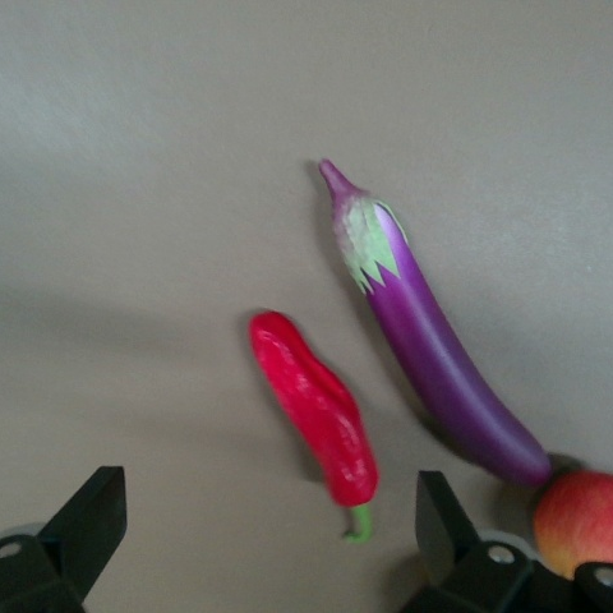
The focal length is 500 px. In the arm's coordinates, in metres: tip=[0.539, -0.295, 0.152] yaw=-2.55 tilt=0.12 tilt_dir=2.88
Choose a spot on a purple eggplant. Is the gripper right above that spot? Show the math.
Purple eggplant: pixel (433, 358)
Where the gripper would land: (268, 378)
Offset right in the image ≈ 0.097 m
Offset up in the image ≈ 0.011 m
Image right, in the arm's axes = (cos(yaw), sin(yaw)) = (cos(-2.55), sin(-2.55)) = (-0.830, -0.558)
Image up, in the arm's axes = (-sin(yaw), cos(yaw)) = (0.558, -0.830)
Move = offset right * image right + offset up * image up = 0.097 * (-0.830, -0.558) + 0.011 * (0.558, -0.830) = (-0.074, -0.063) m
Goal = tip + move = (0.539, -0.295) + (-0.074, -0.063) = (0.465, -0.358) m
Distance to move = sqrt((-0.074)^2 + (-0.063)^2) = 0.097 m
Lined up (within 0.02 m)? 0.097 >= 0.02, so no
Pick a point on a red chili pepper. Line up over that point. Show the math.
Red chili pepper: pixel (314, 399)
Where the gripper would land: (268, 378)
Offset right in the image ≈ 0.027 m
Offset up in the image ≈ -0.012 m
Image right, in the arm's axes = (cos(yaw), sin(yaw)) = (cos(-2.55), sin(-2.55)) = (-0.830, -0.558)
Image up, in the arm's axes = (-sin(yaw), cos(yaw)) = (0.558, -0.830)
Move = offset right * image right + offset up * image up = 0.027 * (-0.830, -0.558) + (-0.012) * (0.558, -0.830) = (-0.029, -0.005) m
Goal = tip + move = (0.539, -0.295) + (-0.029, -0.005) = (0.510, -0.300) m
Distance to move = sqrt((-0.029)^2 + (-0.005)^2) = 0.029 m
Lined up before moving (within 0.02 m)? 0.029 >= 0.02, so no
